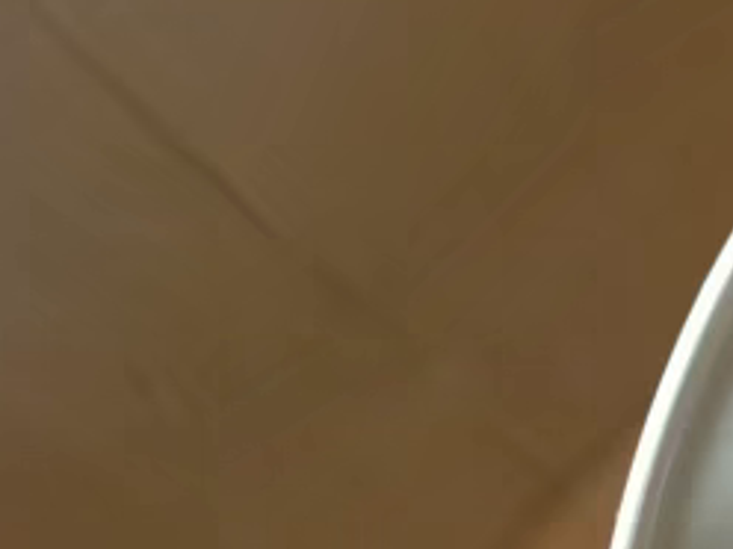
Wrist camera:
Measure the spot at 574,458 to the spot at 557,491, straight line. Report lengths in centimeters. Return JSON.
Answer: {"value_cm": 2.4}
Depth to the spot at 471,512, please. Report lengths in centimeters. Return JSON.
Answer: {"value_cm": 56.7}
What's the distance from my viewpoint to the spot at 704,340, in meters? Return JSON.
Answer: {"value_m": 0.088}
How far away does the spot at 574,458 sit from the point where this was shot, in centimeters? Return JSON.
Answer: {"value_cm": 56.6}
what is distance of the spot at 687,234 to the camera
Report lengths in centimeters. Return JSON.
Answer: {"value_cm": 53.0}
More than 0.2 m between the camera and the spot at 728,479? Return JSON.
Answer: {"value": false}
